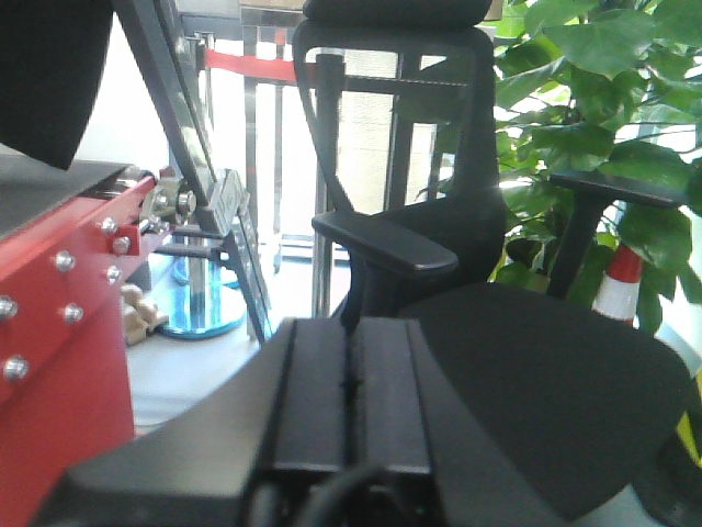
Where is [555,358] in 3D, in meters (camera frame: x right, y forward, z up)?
(0.357, 0.895, -0.204)

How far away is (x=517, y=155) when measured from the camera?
136.4 centimetres

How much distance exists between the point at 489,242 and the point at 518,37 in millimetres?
580

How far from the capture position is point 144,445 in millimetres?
71

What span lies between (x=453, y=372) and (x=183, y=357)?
3.370 feet

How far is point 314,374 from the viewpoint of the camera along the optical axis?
9.1cm

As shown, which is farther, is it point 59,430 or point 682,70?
point 682,70

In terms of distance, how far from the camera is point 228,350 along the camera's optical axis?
1.659 m

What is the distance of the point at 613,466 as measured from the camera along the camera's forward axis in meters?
0.690

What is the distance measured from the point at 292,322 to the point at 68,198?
0.530m

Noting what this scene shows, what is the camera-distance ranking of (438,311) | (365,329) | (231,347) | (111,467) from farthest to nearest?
(231,347) > (438,311) > (365,329) > (111,467)

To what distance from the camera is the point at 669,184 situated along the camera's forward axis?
108.2 cm

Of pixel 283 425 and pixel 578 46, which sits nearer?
pixel 283 425

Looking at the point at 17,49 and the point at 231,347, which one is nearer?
the point at 17,49

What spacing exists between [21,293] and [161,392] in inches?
44.51

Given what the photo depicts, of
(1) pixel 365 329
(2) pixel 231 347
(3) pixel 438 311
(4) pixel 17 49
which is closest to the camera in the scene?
(1) pixel 365 329

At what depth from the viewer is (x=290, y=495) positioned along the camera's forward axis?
0.069 m

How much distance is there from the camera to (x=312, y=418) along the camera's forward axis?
8.1 cm

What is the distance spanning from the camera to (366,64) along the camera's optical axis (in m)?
1.062

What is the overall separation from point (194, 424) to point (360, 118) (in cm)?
110.7

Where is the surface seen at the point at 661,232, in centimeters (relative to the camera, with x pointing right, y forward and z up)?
(69.0, 116.2, 0.7)

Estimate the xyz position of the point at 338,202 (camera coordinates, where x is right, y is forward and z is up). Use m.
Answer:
(-0.004, 0.917, 0.057)

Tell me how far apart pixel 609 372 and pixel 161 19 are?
2.682 ft
